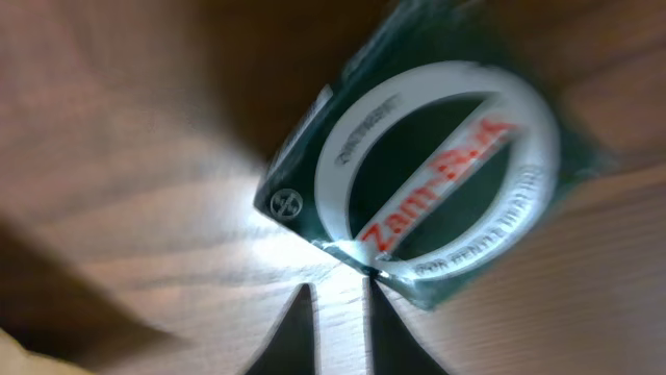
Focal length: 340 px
the spot at pixel (57, 71) z distance from camera:
90 mm.
the spot at pixel (188, 221) camera distance:
113 mm.
the spot at pixel (260, 121) depth from viewpoint:
98 mm.
the spot at pixel (618, 35) distance from viewpoint:
92 mm.
the spot at pixel (626, 188) z-depth:
115 mm.
farthest of the spot at pixel (36, 47) and the spot at pixel (331, 310):
The spot at pixel (331, 310).
estimated 3D distance, the spot at pixel (618, 35) to the spot at pixel (260, 121):
102 mm.
